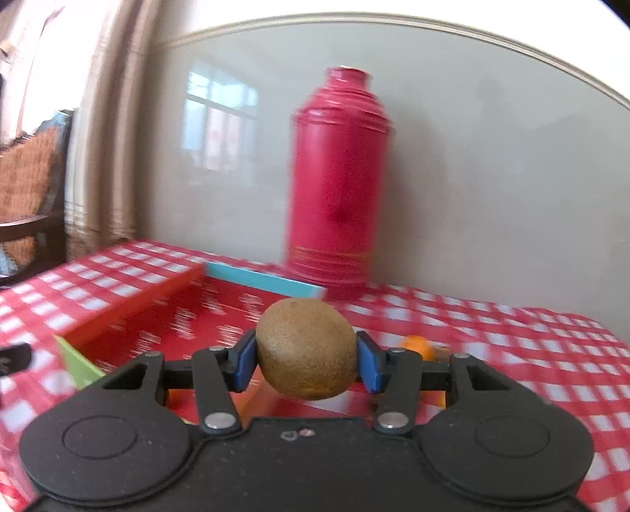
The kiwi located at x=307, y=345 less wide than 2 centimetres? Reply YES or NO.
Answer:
NO
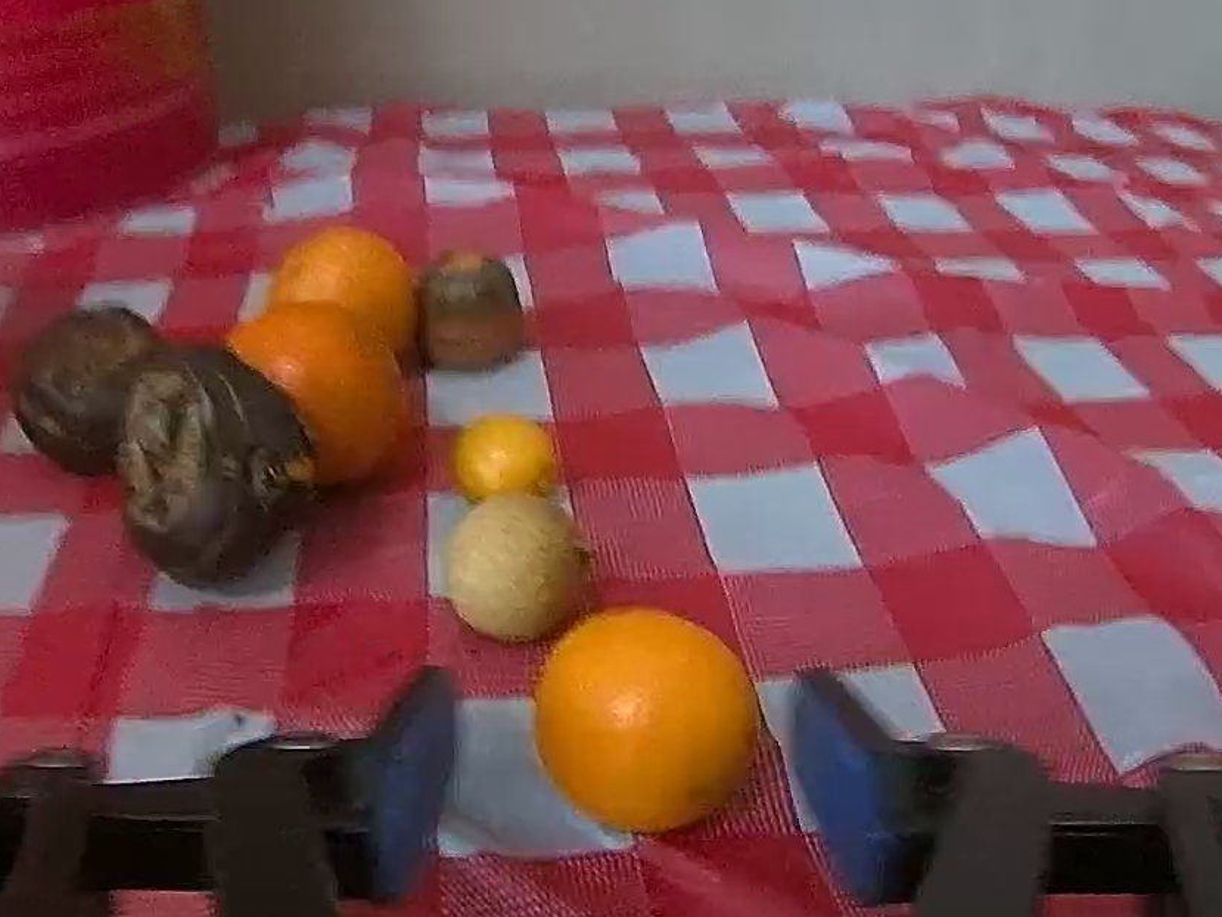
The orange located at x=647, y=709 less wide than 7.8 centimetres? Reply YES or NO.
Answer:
YES
